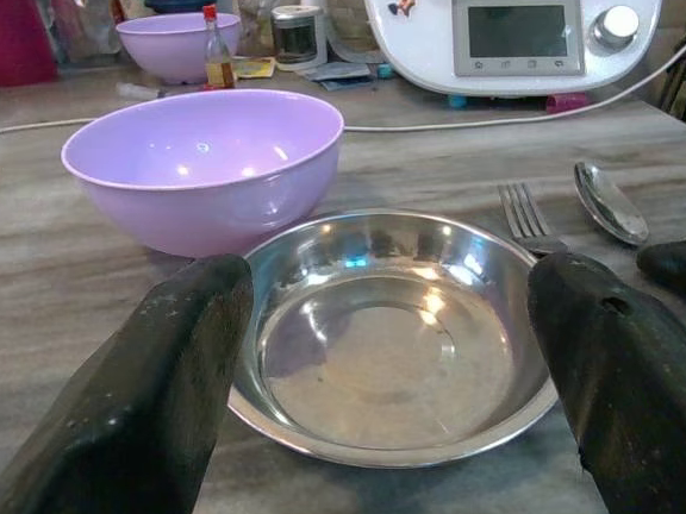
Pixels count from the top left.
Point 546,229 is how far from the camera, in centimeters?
About 27.9 cm

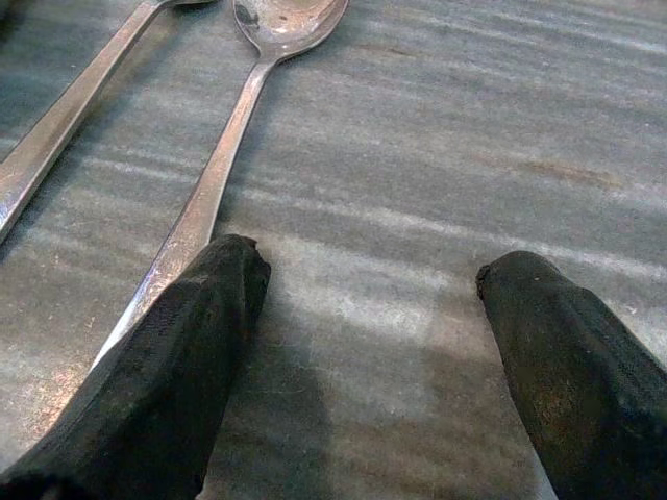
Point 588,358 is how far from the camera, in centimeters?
About 6.2 cm

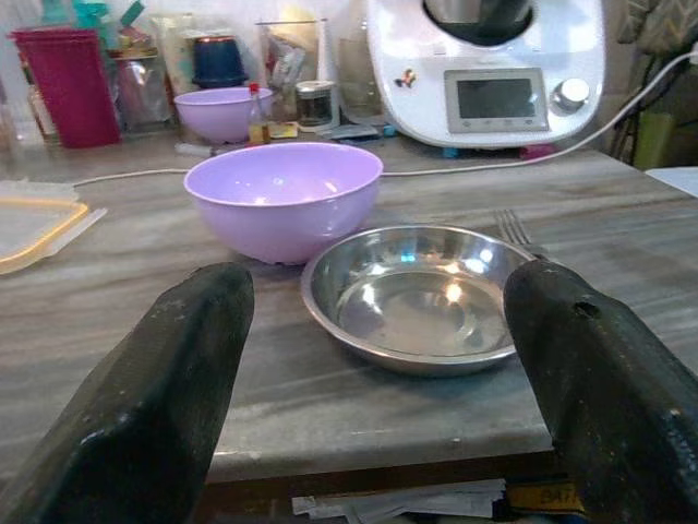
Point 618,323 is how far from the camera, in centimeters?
About 6.8 cm

